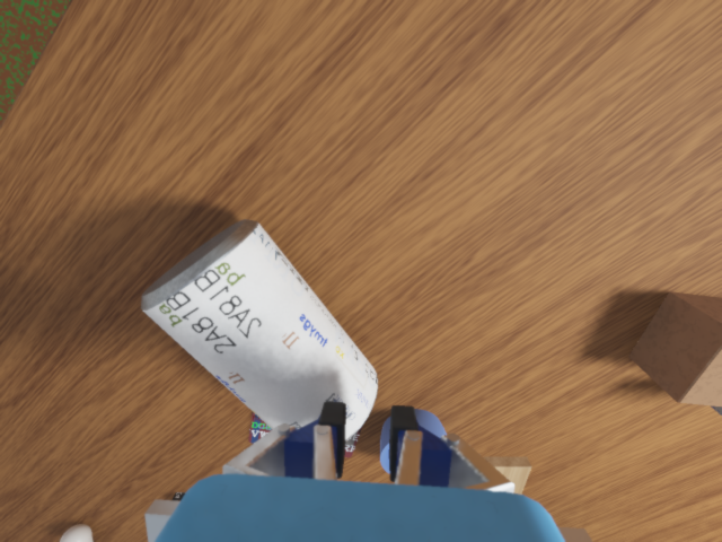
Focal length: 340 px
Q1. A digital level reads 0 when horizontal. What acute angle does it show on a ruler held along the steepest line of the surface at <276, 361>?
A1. approx. 25°

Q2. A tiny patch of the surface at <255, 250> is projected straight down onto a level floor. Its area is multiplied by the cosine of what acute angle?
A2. approx. 72°

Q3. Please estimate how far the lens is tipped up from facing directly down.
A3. approx. 27°

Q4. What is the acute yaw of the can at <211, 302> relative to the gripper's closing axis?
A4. approx. 57°

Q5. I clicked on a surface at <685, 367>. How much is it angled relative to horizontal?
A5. approx. 90°

